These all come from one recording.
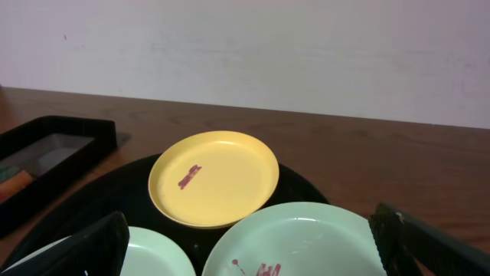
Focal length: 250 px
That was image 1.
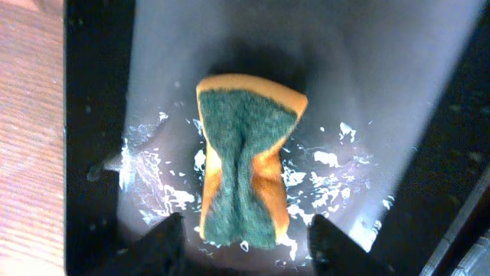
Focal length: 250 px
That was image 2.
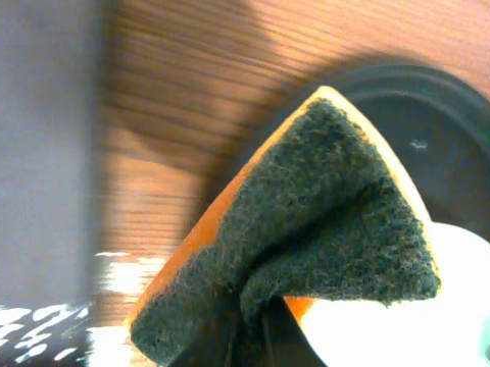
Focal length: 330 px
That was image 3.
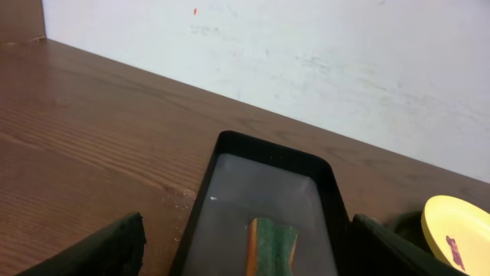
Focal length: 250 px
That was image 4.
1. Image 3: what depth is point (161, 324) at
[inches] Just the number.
4.0
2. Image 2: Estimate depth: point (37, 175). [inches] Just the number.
6.4
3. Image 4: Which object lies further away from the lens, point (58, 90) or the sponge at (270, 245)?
point (58, 90)
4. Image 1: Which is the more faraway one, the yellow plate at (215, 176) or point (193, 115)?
point (193, 115)
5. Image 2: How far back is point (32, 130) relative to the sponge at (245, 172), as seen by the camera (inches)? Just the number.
1.2
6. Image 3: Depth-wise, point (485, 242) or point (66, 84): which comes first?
point (66, 84)
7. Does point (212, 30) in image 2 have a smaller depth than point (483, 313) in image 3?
Yes.
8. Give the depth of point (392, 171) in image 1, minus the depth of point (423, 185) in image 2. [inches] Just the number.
10.3
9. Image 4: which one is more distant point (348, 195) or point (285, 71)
point (285, 71)
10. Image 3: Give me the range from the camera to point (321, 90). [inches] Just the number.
9.0
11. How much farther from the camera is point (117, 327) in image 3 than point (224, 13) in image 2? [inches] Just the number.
2.5
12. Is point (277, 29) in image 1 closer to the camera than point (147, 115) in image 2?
No.
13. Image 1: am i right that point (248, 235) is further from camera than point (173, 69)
No.
